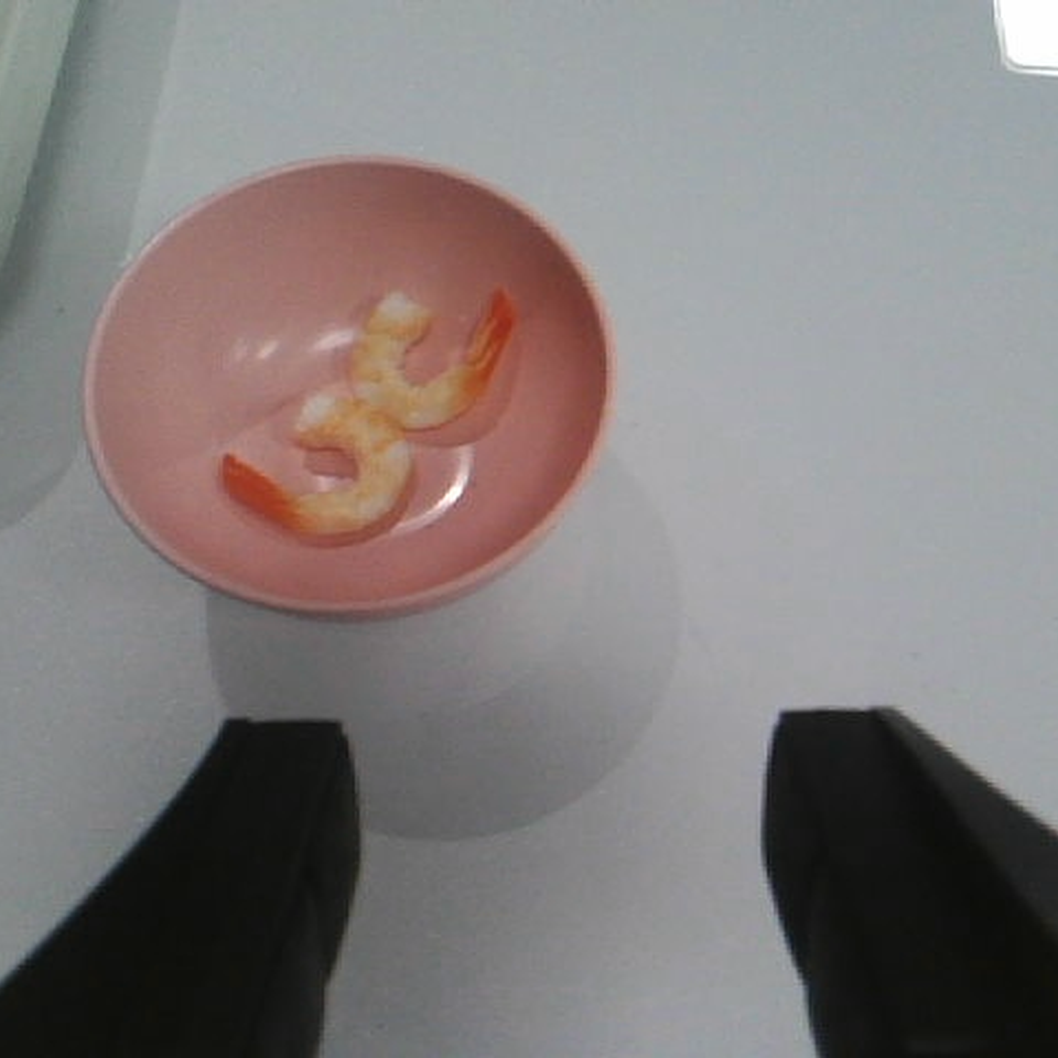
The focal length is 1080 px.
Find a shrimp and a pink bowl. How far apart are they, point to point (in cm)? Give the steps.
Shrimp: at (397, 325), depth ≈ 32.8 cm
Pink bowl: at (241, 307), depth ≈ 31.4 cm
Offset in the image plane ≈ 4.3 cm
Depth offset = 32.8 - 31.4 = 1.4 cm
Straight-line distance = sqrt(offset in the image plane^2 + depth offset^2) = sqrt(4.3^2 + 1.4^2) = 4.5 cm
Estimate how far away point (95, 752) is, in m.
0.297
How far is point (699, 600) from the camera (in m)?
0.318
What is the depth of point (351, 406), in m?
0.322
